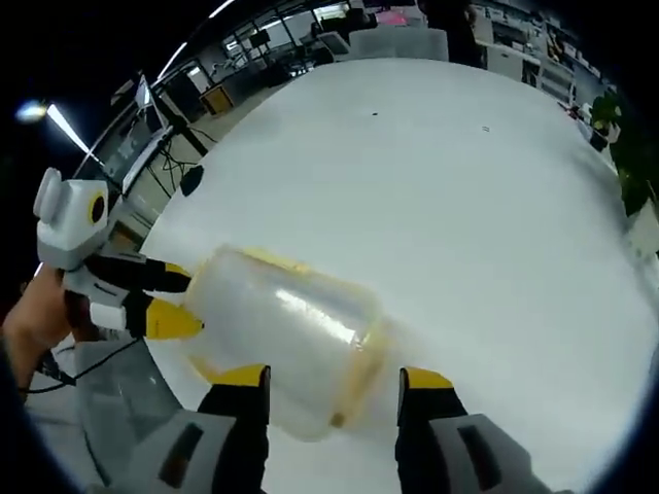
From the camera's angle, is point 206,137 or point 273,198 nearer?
point 273,198

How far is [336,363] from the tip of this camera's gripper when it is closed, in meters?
0.070

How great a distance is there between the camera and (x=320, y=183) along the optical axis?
292mm

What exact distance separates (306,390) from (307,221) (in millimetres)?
194

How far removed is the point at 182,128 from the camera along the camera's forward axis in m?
0.557

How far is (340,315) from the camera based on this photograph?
0.672 feet

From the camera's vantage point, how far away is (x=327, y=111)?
0.397 m

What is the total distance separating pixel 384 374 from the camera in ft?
0.553

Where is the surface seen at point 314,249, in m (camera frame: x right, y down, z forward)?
(-0.019, -0.014, 0.247)

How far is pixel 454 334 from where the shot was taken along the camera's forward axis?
16.3 centimetres

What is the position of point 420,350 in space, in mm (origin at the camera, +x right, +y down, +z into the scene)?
(79, 78, 168)

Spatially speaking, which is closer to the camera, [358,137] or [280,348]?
[280,348]

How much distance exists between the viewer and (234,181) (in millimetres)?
379

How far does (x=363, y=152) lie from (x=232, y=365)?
339 millimetres

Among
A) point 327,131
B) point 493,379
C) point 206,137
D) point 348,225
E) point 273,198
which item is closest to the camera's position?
point 493,379

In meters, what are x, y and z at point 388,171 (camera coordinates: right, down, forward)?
(0.077, -0.121, 0.265)

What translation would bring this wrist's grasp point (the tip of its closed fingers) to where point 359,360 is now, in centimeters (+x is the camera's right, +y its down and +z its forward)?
(1.5, 3.4, 5.3)

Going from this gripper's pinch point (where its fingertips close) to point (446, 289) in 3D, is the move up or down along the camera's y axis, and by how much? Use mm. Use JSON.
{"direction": "up", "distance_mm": 29}

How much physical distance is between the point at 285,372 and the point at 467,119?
47.5 cm

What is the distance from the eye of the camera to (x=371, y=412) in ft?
0.513

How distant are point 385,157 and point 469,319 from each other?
23.6cm

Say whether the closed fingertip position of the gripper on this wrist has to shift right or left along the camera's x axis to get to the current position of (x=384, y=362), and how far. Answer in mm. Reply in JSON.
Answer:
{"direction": "right", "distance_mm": 36}

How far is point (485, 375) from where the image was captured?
0.136 m

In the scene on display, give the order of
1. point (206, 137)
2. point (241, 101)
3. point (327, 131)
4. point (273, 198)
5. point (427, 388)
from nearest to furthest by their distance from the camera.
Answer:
1. point (427, 388)
2. point (273, 198)
3. point (327, 131)
4. point (206, 137)
5. point (241, 101)

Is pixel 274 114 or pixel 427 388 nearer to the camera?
pixel 427 388

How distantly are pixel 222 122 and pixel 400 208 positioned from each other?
3.628 meters

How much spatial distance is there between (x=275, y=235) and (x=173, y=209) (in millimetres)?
394
